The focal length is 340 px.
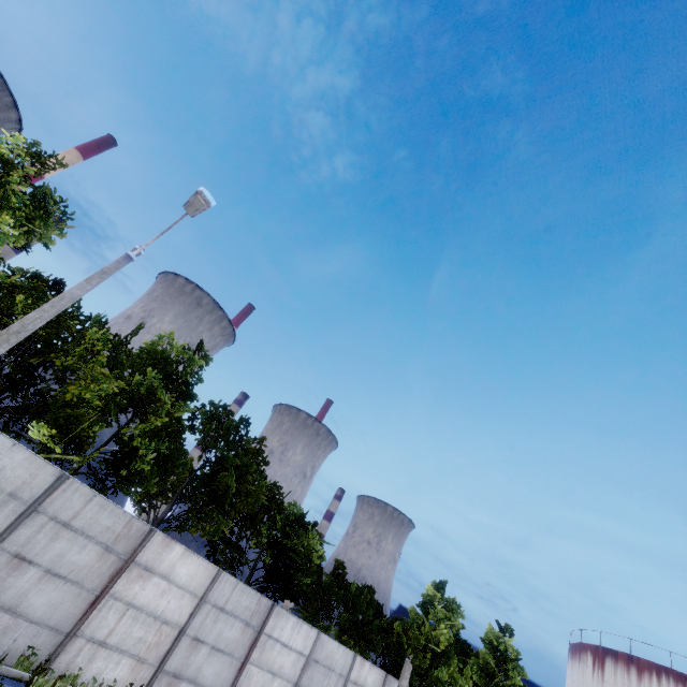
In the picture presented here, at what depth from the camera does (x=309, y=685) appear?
14.0 meters

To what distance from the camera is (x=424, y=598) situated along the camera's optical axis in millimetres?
27156

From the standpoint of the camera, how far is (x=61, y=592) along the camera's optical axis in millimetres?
8945

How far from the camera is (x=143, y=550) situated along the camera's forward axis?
1039 centimetres

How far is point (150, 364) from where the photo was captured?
1490 cm

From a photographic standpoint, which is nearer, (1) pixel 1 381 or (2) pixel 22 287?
(2) pixel 22 287

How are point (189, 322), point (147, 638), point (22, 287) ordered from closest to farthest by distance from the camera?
point (147, 638), point (22, 287), point (189, 322)

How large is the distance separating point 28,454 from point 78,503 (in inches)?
72.4

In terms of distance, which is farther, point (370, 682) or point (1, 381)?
point (370, 682)

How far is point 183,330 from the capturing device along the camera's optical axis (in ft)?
253

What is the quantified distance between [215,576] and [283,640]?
4.42m

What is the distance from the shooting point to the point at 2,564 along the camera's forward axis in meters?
8.25

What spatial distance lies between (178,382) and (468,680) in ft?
93.2

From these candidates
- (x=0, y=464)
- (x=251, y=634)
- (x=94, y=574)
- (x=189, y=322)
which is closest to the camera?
(x=0, y=464)

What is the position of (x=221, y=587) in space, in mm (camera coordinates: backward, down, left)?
(-11938, 8487, 4234)

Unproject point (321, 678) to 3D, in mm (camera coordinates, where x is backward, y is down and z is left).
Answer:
(-14477, 14137, 927)

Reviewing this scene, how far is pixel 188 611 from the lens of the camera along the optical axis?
36.4 feet

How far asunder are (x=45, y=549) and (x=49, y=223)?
11.6 meters

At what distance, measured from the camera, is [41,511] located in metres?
8.79

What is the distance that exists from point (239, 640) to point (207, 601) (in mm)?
2147

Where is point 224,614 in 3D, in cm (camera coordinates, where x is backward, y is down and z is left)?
(-1192, 941, 412)

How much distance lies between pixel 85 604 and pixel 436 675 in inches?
990

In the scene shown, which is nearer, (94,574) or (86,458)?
(94,574)
